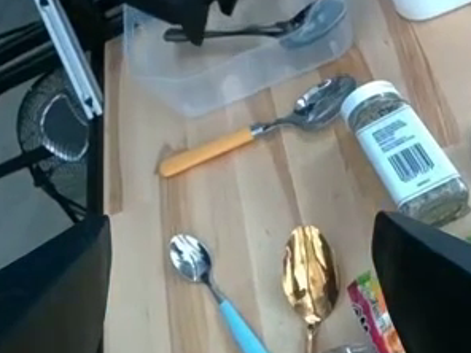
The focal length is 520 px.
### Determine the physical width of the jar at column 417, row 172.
approx. 42 mm

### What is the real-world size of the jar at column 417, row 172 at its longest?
approx. 110 mm

